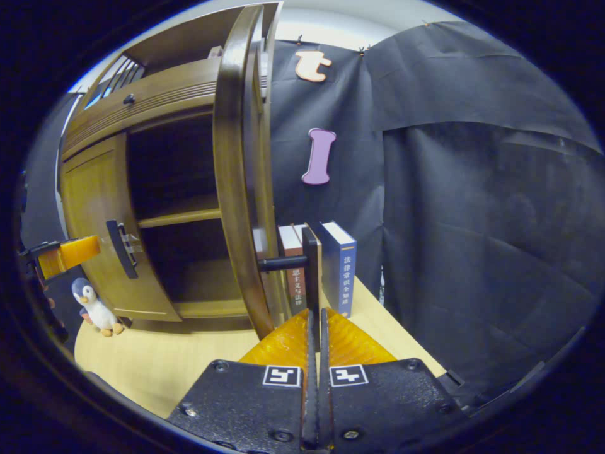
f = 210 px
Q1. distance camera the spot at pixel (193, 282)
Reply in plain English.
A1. From the viewpoint of this photo, the spot at pixel (193, 282) is 0.579 m away.

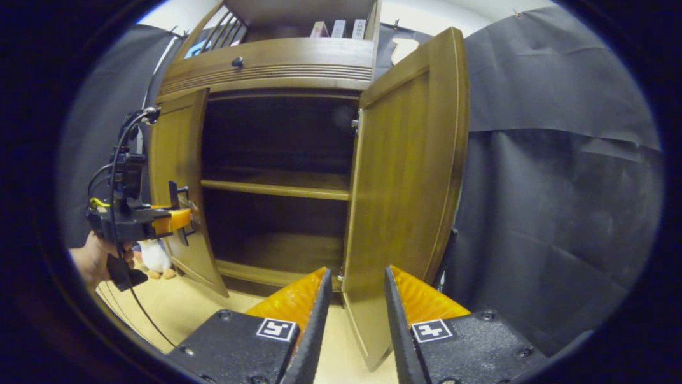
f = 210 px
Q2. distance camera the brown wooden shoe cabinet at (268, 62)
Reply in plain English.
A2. From the viewpoint of this photo, the brown wooden shoe cabinet at (268, 62) is 0.319 m away.

